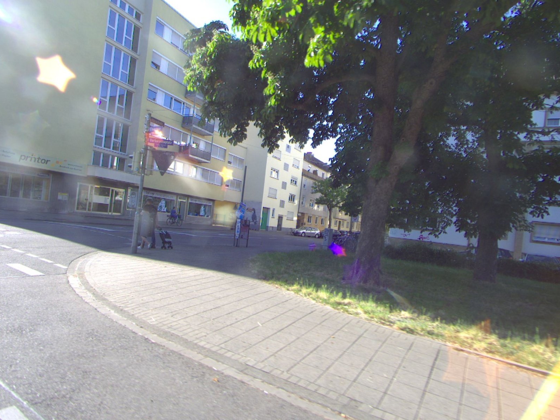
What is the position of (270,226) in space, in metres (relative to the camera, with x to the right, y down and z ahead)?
(-1.53, 2.36, 50.53)

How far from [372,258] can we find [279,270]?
2308mm

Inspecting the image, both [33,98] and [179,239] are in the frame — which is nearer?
[179,239]

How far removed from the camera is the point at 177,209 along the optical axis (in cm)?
3815

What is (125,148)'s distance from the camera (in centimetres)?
3180

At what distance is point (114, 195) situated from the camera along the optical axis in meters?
30.9

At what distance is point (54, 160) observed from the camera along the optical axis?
24931mm

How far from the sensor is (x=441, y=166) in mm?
15942

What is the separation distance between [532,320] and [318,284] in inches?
166

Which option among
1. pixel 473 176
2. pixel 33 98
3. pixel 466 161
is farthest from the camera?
pixel 33 98

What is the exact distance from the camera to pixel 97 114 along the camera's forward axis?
29.0m

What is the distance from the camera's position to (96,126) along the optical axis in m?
28.9

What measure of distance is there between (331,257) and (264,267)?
7.62 m

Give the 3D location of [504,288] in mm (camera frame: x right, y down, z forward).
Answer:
(7454, 2534, 11749)

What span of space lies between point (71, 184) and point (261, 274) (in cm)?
2567

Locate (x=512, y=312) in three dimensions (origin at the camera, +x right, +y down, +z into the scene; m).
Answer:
(5.06, 2.14, 7.68)

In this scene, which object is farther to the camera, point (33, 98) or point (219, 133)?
point (33, 98)

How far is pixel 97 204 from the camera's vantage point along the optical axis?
31.3 metres

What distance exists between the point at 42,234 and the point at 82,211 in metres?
18.2

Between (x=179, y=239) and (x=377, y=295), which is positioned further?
(x=179, y=239)

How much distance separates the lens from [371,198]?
8.46 metres

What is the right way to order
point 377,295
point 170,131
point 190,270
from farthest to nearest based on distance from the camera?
point 170,131 → point 190,270 → point 377,295

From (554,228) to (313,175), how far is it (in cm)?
3822
